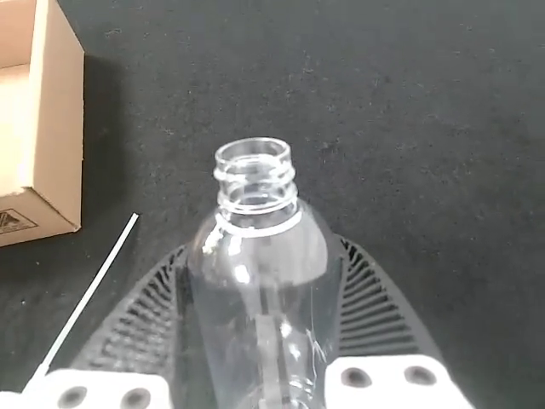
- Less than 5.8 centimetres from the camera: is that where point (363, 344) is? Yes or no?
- no
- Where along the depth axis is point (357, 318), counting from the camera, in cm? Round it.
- 9 centimetres
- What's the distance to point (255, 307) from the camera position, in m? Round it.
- 0.11 metres
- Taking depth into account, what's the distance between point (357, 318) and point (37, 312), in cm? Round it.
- 18 centimetres
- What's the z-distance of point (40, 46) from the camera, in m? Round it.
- 0.22 metres
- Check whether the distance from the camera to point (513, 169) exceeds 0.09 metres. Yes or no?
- yes
